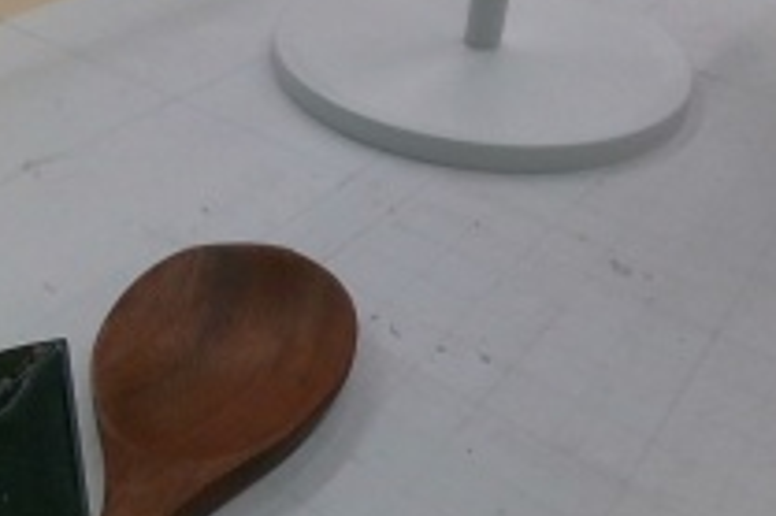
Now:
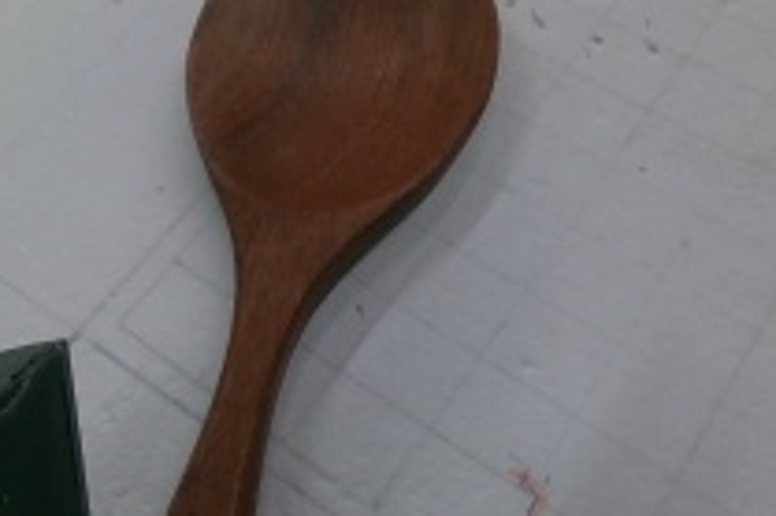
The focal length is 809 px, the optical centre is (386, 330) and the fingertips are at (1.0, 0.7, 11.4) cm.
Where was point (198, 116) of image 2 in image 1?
[97, 378]
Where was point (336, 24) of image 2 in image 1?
[228, 320]
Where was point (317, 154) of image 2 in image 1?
[193, 416]
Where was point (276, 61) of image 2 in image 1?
[173, 343]
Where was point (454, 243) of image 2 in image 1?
[303, 500]
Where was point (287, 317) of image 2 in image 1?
out of view
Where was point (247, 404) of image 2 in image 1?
out of view
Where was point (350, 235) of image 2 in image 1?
[210, 480]
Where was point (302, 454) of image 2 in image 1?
out of view
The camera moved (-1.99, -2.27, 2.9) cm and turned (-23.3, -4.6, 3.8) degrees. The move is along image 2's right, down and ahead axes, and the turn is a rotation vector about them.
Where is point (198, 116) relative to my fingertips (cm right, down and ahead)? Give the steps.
Same point in image 1: (97, 378)
Lens distortion: small
Corrected for the turn = (97, 378) rotated by (23.3, 4.6, -3.8) degrees = (148, 59)
Disparity in y = 59 - 116 = -57 px
Pixels from centre = 59 - 330 = -271 px
Depth = (focal length * move down - pixels from centre * move ahead) / disparity = (809 * (-2.27) - (-271) * 2.9) / (-57) = (-1836.43 - (-785.9)) / (-57) = -1050.53 / (-57) = 18.4 cm
Right of the camera = (x - centre x) * depth / focal length = (198 - 386) * 18.4 / 809 = -4.3 cm
Down from the camera = (y - centre y) * depth / focal length = (116 - 330) * 18.4 / 809 = -4.9 cm
Offset = (right, down, depth) - fingertips = (-4.3, -4.9, 18.4) - (1.0, 0.7, 11.4) = (-5.3, -5.6, 7.0) cm
Would closing now pinch that exact spot? no
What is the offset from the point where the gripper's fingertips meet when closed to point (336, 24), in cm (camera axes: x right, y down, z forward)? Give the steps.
Same point in image 1: (228, 320)
Lens distortion: small
Corrected for the turn = (228, 320) rotated by (23.3, 4.6, -3.8) degrees = (272, -18)
Disparity in x = 272 - 336 = -64 px
Pixels from centre = 272 - 386 = -114 px
Depth = (focal length * move right - pixels from centre * move ahead) / disparity = (809 * (-1.99) - (-114) * 2.9) / (-64) = (-1609.91 - (-330.6)) / (-64) = -1279.31 / (-64) = 20.0 cm
Right of the camera = (x - centre x) * depth / focal length = (336 - 386) * 20.0 / 809 = -1.2 cm
Down from the camera = (y - centre y) * depth / focal length = (24 - 330) * 20.0 / 809 = -7.6 cm
Offset = (right, down, depth) - fingertips = (-1.2, -7.6, 20.0) - (1.0, 0.7, 11.4) = (-2.2, -8.3, 8.6) cm
Would closing now pinch that exact spot? no
